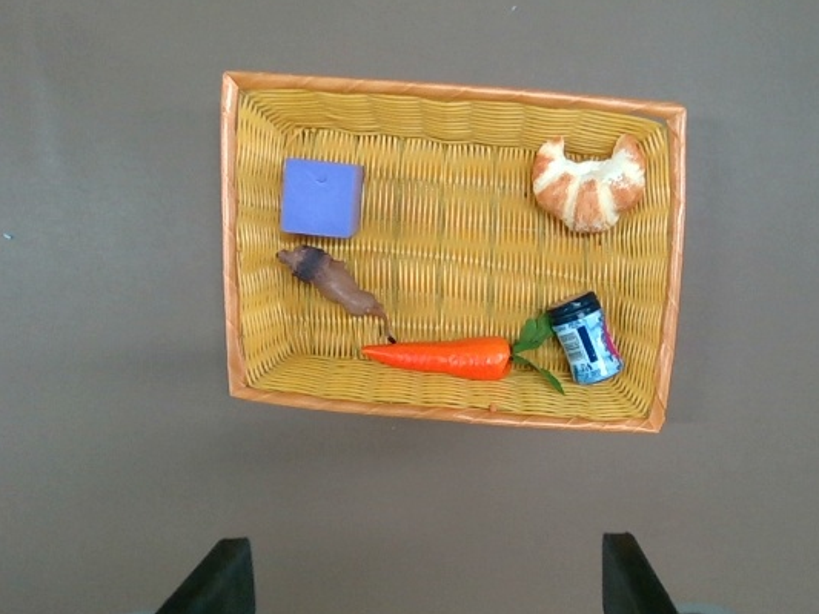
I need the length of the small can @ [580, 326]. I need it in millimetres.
76 mm
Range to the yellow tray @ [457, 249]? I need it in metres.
0.57 m
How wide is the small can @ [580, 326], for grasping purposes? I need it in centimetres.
4 cm
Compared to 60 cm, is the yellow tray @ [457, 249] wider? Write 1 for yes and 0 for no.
0
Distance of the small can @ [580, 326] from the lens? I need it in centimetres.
53 cm
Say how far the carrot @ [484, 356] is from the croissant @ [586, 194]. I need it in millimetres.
172 mm
